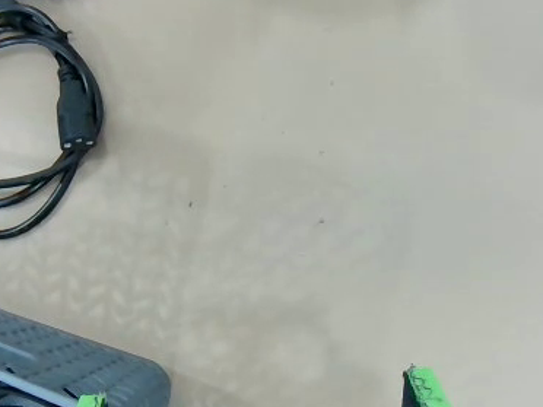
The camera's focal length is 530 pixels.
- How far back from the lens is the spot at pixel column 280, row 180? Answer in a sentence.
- In this image, the depth of the spot at pixel column 280, row 180 is roughly 33.3 centimetres.
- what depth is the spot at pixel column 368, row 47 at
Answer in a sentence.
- The camera sees the spot at pixel column 368, row 47 at a depth of 33.5 centimetres.
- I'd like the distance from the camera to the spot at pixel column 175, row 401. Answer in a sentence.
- Judging by eye, the spot at pixel column 175, row 401 is 32.8 centimetres from the camera.
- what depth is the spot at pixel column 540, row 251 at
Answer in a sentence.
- Measured from the camera, the spot at pixel column 540, row 251 is 31.8 centimetres away.
